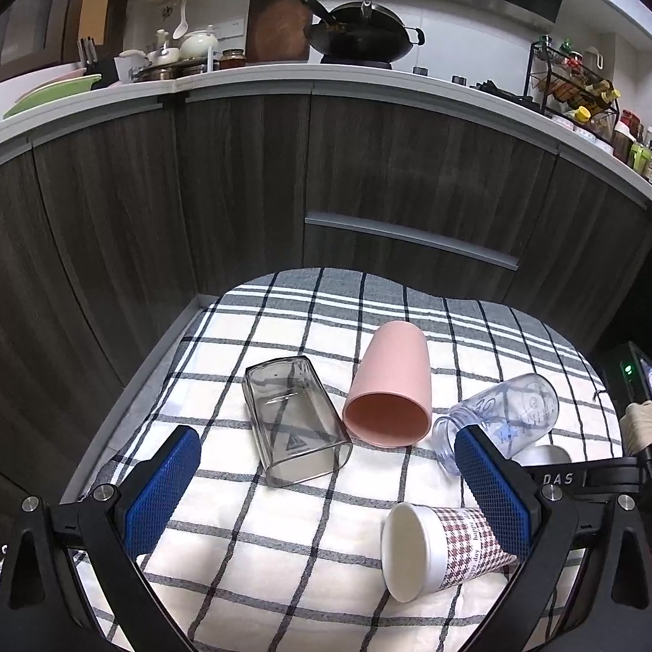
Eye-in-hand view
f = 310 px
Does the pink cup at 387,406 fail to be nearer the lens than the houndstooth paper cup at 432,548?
yes
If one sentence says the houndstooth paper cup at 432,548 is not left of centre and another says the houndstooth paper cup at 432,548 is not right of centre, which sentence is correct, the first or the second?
the first
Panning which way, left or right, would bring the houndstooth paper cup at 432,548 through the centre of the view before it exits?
right
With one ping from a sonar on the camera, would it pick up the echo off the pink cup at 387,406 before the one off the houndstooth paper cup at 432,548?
no
